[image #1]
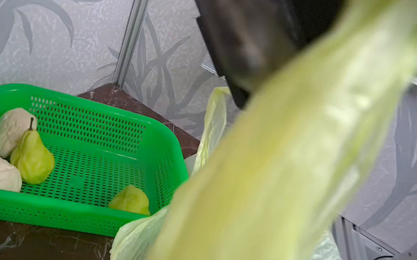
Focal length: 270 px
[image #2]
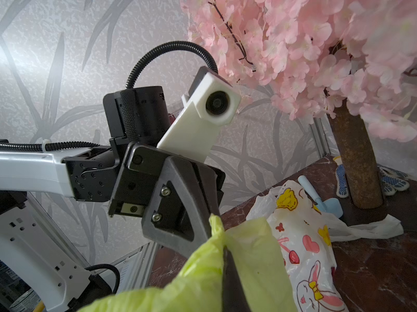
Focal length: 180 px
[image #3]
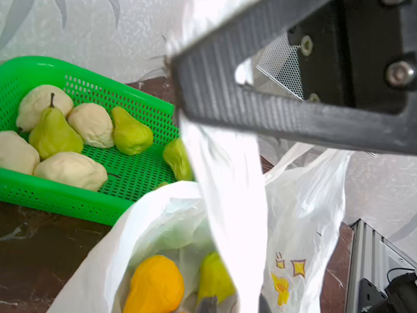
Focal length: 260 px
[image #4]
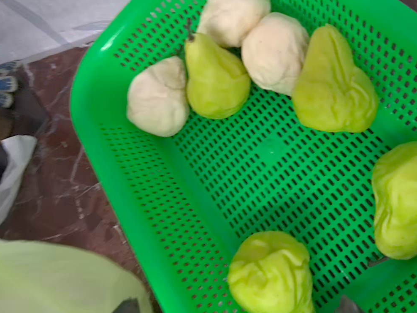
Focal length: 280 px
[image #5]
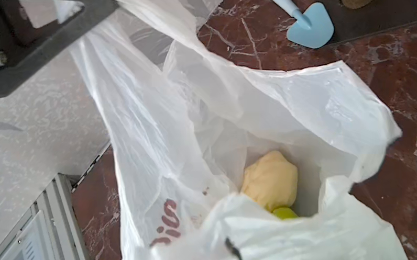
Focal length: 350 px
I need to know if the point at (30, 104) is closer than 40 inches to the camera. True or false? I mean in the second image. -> true
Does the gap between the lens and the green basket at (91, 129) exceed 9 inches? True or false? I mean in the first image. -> true
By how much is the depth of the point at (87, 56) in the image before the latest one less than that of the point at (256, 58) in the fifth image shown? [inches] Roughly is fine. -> 11 inches
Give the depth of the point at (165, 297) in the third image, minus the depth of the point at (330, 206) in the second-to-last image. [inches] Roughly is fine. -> 2 inches
